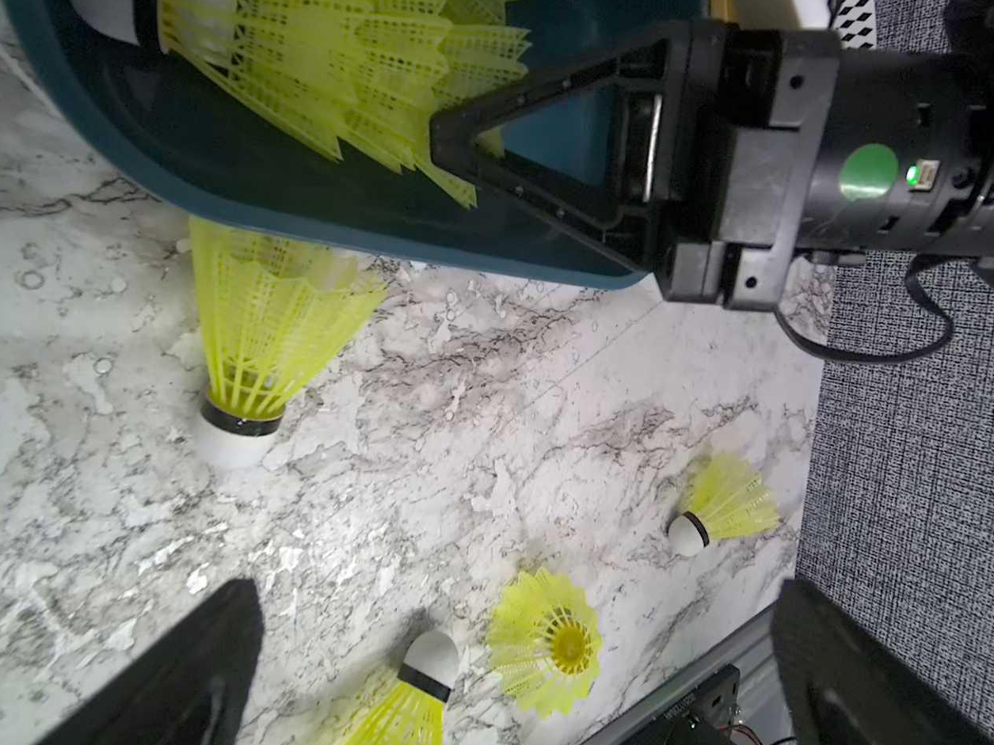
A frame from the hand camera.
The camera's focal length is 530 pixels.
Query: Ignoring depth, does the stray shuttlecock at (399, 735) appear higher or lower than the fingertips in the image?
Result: Lower
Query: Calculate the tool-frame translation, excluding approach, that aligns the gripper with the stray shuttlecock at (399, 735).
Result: Left: 0.046 m / down: 0.171 m
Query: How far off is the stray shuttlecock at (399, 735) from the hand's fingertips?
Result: About 0.188 m
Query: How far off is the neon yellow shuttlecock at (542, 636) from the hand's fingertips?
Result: About 0.253 m
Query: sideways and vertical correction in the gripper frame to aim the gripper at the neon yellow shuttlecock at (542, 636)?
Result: Right: 0.021 m / down: 0.214 m
